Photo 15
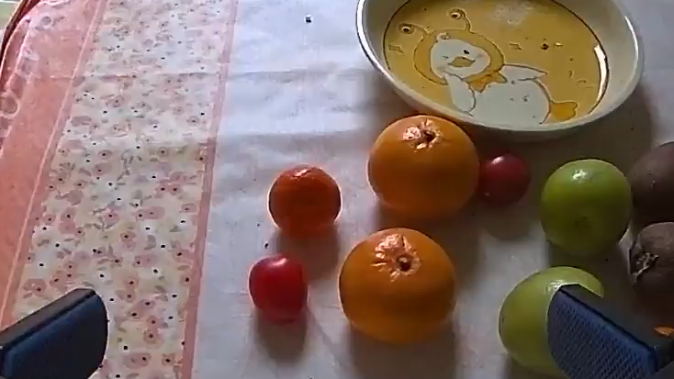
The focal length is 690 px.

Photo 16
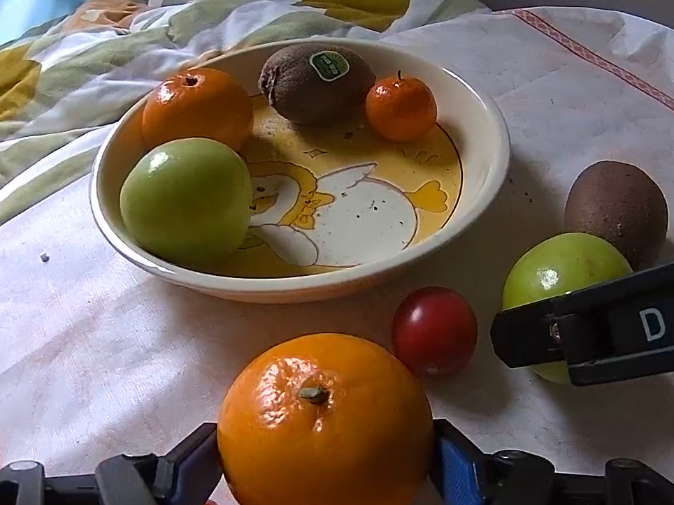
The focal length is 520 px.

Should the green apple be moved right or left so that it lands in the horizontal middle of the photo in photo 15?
left
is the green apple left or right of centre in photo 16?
left
